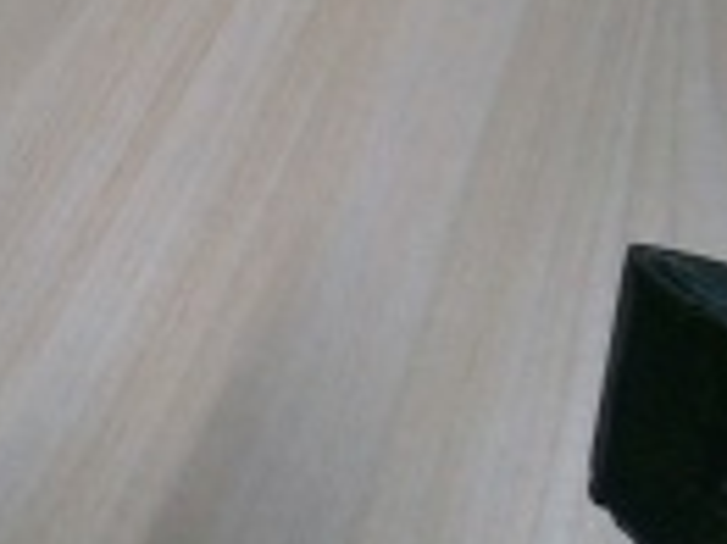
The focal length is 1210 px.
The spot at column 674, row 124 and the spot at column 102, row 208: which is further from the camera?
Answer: The spot at column 674, row 124
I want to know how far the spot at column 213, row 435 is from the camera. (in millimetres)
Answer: Approximately 149 mm
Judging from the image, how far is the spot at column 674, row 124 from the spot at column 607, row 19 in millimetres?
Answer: Approximately 20 mm
